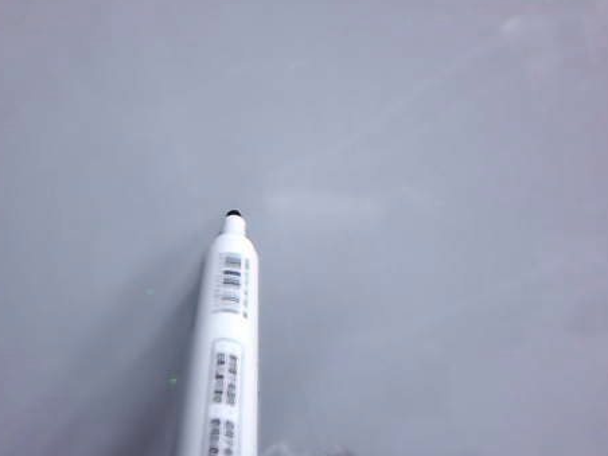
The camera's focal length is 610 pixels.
camera depth of the surface at (332, 258) ... 17.1 cm
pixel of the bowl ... Not visible
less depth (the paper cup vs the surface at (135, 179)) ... Not in view
